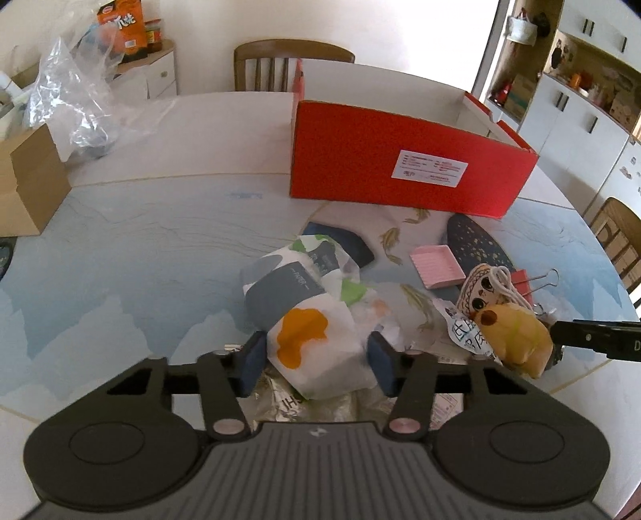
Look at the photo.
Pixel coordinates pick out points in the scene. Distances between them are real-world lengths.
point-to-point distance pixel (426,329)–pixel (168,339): 0.20 metres.
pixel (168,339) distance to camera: 0.20 metres.
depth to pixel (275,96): 0.51 metres.
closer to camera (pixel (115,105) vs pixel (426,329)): Pixel (426,329).
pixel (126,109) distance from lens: 0.41 metres.
